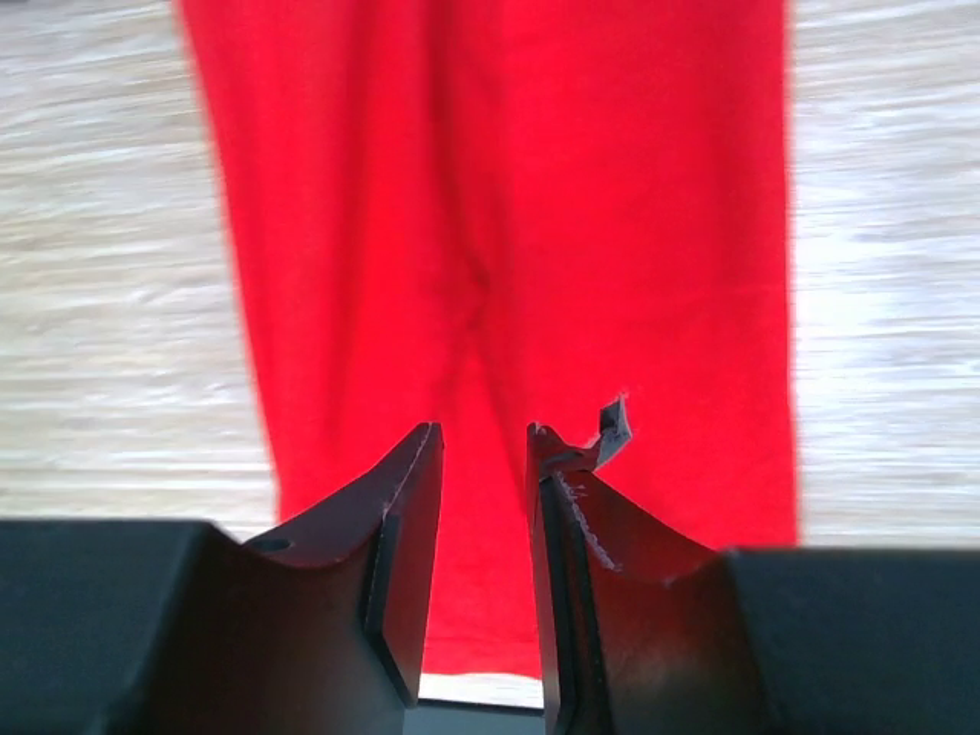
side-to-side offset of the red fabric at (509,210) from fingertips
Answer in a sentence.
Compared with the fingertips, the red fabric sits off to the side by 0.9 centimetres to the right.
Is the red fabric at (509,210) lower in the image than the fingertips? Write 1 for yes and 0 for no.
0.
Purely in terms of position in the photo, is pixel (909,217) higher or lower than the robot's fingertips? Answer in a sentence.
Pixel (909,217) is higher in the photo.
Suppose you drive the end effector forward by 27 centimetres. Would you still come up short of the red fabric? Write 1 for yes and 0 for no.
0
